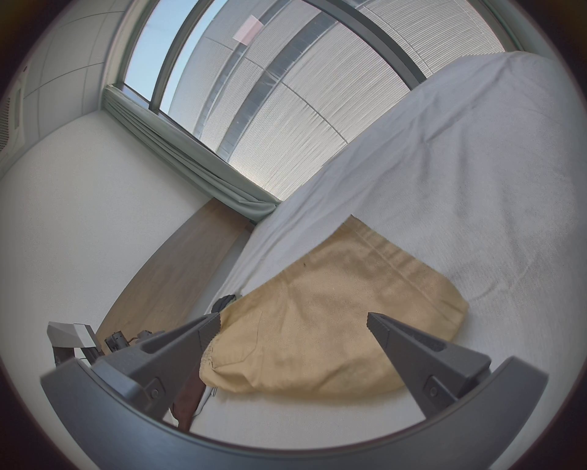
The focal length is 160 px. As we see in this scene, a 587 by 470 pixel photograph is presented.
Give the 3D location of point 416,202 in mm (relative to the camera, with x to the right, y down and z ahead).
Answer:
(180, -48, 191)

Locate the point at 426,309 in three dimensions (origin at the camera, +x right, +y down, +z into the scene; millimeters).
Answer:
(103, 57, 92)

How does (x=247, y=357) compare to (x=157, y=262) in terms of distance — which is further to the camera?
(x=157, y=262)

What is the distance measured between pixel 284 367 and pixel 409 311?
151mm

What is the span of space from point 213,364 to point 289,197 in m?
1.065

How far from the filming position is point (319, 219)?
0.431m

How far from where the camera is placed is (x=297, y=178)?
119.8 cm

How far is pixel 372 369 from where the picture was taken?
94 mm

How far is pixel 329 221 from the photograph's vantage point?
0.374 metres

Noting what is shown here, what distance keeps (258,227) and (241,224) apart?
0.197 m

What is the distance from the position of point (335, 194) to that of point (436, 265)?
1.245 ft

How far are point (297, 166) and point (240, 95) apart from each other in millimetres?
700

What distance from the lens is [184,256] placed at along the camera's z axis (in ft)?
3.011

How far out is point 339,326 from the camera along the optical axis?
0.529 ft

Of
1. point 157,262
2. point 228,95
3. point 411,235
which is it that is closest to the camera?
point 411,235

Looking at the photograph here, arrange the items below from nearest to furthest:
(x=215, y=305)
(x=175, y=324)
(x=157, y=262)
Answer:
(x=215, y=305)
(x=175, y=324)
(x=157, y=262)

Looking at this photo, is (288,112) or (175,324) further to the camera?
(288,112)

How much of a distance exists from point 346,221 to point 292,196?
80.5 cm

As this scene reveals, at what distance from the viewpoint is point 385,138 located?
0.421 m

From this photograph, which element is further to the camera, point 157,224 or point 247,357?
point 157,224

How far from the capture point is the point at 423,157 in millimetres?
224

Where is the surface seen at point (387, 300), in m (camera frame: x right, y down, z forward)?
(0.094, 0.065, 0.136)

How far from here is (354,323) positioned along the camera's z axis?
14.9cm
